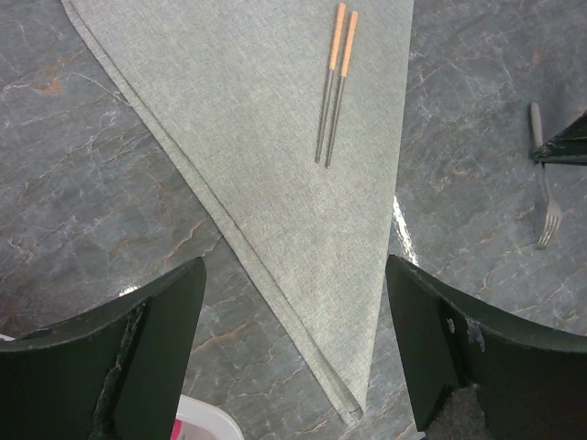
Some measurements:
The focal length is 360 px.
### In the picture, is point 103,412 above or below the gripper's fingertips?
In the picture, point 103,412 is below the gripper's fingertips.

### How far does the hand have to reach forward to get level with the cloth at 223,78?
Around 9.8 inches to go.

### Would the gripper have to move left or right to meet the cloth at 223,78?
Left, no doubt.

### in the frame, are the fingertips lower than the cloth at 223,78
Yes.

